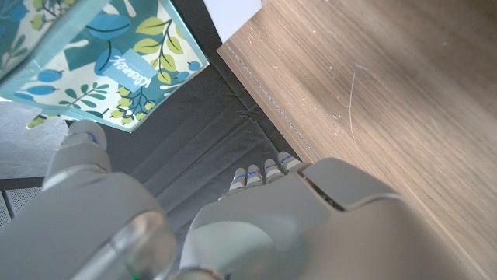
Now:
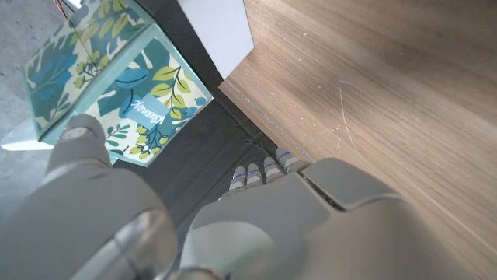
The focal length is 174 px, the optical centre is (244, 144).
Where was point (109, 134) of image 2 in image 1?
[84, 93]
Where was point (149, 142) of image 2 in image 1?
[133, 107]
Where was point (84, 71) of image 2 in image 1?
[43, 7]
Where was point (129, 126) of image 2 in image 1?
[108, 86]
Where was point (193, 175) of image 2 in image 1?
[183, 141]
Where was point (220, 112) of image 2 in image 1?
[216, 78]
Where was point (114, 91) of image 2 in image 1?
[86, 40]
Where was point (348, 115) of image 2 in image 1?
[355, 104]
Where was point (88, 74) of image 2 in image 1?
[50, 12]
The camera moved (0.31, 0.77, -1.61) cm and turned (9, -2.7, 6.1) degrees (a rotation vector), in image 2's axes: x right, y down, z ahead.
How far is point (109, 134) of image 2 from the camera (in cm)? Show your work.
In image 1: (84, 93)
Lens distortion: small
Corrected for the turn = (84, 93) rotated by (-9, 2.7, -6.1) degrees = (99, 139)
Disparity in x = 99 - 109 = -10 px
Pixels from centre = 99 - 244 = -145 px
Depth = (focal length × move right - pixels from centre × move ahead) / disparity = (174 × 0.31 - (-145) × (-1.61)) / (-10) = (53.94 - 233.45) / (-10) = -179.51 / (-10) = 18.0 cm
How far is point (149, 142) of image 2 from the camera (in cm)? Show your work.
In image 1: (133, 107)
Lens distortion: small
Corrected for the turn = (133, 107) rotated by (-9, 2.7, -6.1) degrees = (144, 146)
Disparity in x = 144 - 149 = -5 px, too small to triangulate
Estimated depth ≈ 21.7 cm
